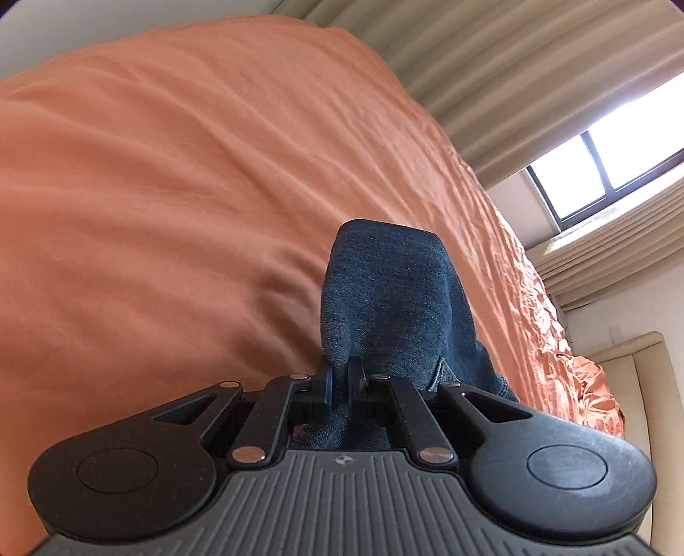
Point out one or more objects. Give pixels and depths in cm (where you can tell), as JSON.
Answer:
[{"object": "cream headboard", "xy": [641, 385]}, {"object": "orange bedsheet", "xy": [171, 193], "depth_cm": 19.4}, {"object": "bright window", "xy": [620, 158]}, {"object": "blue denim pants", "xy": [393, 295]}]

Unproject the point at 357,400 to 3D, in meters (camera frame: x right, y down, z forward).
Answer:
(0.003, 0.039, 0.103)

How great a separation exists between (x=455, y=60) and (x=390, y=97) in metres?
0.857

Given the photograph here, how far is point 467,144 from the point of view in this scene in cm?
135.5

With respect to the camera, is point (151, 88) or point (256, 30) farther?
point (256, 30)

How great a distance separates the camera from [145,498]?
40mm

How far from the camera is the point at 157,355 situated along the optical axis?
154 mm

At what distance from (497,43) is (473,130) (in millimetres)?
473

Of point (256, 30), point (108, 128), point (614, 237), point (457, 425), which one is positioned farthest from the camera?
point (614, 237)

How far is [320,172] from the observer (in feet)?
1.097

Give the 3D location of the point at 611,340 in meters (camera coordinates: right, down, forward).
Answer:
(1.570, 0.328, 1.400)

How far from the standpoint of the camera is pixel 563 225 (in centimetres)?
161.8

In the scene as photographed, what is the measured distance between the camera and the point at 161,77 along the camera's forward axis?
0.697ft

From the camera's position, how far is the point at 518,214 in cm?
162.9

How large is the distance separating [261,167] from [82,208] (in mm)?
163

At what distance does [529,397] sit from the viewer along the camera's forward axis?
53.9 centimetres

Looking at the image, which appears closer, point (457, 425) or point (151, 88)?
point (457, 425)

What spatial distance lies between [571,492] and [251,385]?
179 millimetres
